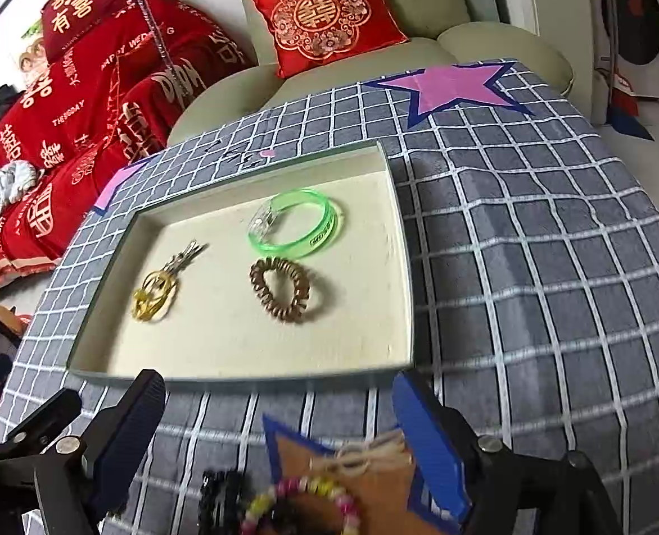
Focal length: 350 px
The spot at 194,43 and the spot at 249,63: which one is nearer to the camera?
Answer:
spot at 194,43
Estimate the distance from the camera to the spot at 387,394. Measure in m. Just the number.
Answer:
0.193
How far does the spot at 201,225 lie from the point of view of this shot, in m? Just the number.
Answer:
0.352
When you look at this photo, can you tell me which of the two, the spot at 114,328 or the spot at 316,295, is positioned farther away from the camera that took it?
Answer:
spot at 114,328
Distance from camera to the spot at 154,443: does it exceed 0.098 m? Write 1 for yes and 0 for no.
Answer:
1
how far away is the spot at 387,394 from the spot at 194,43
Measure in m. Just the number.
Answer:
1.525
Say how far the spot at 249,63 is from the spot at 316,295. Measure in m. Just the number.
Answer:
1.612
